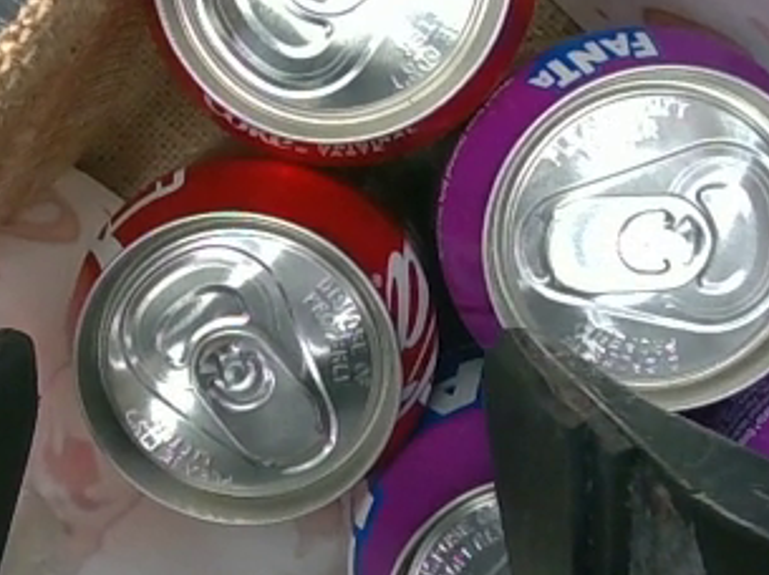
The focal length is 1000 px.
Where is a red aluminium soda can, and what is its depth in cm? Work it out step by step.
Pixel: (258, 316)
Endpoints: (255, 160), (255, 520)
Size in pixels = 520 − 160 = 360 px
Real size ≈ 5.9 cm
Distance = focal length × real size / size in pixels = 1000 × 5.9 / 360 = 16.4 cm
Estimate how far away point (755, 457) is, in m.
0.095
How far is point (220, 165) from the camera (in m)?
0.160
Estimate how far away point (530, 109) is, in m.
0.153
